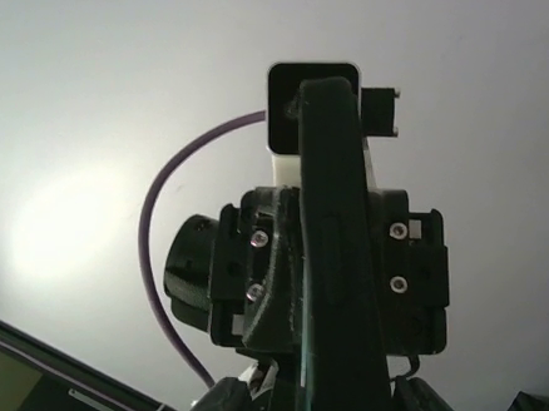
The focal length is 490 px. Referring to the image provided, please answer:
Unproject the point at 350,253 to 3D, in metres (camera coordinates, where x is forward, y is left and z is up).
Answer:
(0.093, -0.015, -0.009)

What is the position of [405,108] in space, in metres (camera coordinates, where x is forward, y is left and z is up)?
(0.626, -0.169, 0.125)

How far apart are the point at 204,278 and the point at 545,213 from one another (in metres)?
0.510

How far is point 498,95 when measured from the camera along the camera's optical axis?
0.599 metres

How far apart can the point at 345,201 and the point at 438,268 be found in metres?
0.129

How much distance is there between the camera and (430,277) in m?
0.211

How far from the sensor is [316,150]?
10.9cm

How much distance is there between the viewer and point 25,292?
0.790 m

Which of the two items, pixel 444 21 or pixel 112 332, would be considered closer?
pixel 444 21

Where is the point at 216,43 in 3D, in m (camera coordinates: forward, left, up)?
(0.663, 0.076, 0.214)

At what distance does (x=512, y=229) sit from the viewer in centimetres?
62.0

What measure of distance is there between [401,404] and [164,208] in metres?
0.662

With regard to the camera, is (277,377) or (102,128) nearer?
(277,377)

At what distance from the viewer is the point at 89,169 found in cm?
73.1

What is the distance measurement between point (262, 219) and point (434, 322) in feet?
0.285

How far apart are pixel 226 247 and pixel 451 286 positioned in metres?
0.507

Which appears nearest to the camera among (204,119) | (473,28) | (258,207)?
(258,207)

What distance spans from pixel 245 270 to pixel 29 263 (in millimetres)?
670

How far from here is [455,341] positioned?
65.9 cm

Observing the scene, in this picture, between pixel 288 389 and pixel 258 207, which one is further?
pixel 288 389

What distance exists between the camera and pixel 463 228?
2.079ft

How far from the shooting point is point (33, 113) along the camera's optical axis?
28.93 inches

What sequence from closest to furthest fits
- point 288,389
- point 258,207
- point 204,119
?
point 258,207 < point 288,389 < point 204,119
